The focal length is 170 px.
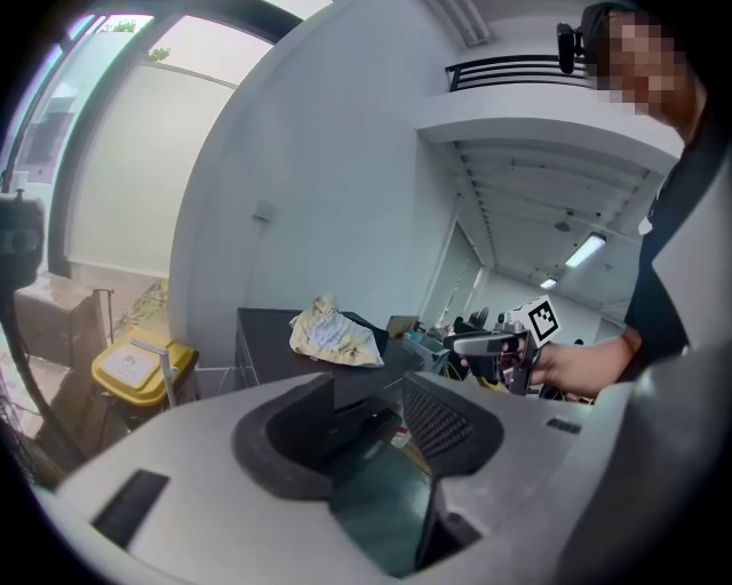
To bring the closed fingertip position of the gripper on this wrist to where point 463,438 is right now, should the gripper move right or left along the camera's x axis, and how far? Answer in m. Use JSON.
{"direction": "right", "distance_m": 0.029}

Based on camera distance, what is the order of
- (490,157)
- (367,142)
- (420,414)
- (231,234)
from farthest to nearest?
1. (490,157)
2. (367,142)
3. (231,234)
4. (420,414)

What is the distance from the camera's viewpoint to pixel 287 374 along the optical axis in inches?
14.32

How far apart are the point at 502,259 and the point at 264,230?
19.168 ft

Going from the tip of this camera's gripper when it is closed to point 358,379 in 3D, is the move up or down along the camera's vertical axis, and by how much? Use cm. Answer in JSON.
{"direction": "down", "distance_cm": 18.8}

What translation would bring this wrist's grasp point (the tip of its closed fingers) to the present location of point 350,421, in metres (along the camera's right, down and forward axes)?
(-0.045, 0.252, 0.237)

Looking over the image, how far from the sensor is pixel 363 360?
1.603 ft

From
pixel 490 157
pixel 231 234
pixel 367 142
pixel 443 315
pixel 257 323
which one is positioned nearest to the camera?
pixel 257 323

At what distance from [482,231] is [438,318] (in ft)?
6.745

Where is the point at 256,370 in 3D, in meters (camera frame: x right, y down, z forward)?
(-0.250, 0.181, 0.332)

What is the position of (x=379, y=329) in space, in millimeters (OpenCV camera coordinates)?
(61, 182, 805)

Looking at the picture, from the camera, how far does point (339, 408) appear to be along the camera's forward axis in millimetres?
320

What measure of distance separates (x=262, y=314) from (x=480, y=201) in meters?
3.166

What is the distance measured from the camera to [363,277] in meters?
1.309

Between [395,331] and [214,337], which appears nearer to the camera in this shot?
[214,337]

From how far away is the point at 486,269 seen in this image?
15.991 ft

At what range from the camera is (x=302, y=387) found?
7.6cm

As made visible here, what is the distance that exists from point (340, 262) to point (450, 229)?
170.0 cm

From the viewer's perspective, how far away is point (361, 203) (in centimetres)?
106.6

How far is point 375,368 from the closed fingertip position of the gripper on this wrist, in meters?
0.446

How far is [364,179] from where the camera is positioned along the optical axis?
3.300ft

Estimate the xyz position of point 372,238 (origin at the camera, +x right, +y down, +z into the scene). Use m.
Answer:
(0.043, -0.394, 1.234)

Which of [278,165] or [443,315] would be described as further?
[443,315]

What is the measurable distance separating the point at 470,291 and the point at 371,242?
15.752 ft

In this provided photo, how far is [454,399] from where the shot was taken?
0.060 metres

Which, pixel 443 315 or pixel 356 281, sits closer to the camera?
pixel 356 281

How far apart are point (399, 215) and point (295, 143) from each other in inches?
36.88
